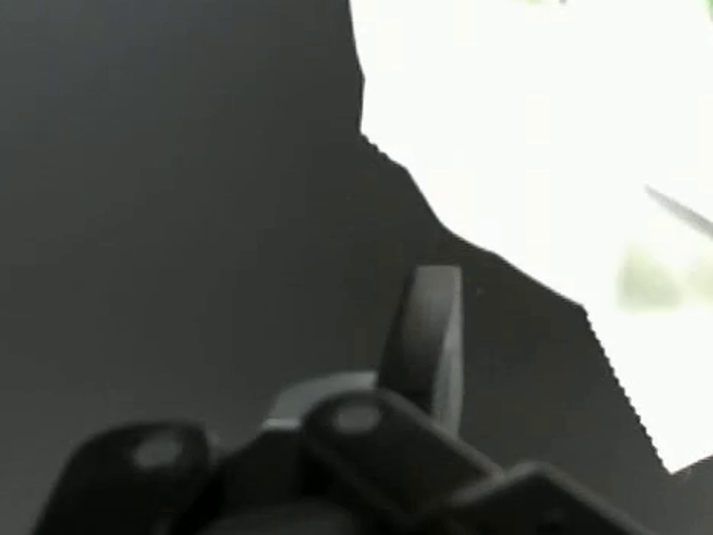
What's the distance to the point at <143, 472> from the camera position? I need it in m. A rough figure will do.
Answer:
Looks like 0.11m.
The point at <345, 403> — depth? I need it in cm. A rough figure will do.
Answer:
The depth is 12cm.
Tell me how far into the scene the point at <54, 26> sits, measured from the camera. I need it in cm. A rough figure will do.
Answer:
28cm from the camera.
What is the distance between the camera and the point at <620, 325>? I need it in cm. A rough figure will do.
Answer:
The point at <620, 325> sits about 29cm away.
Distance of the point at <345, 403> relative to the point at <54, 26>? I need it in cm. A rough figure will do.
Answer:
Approximately 19cm.
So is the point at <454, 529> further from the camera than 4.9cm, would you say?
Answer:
Yep.
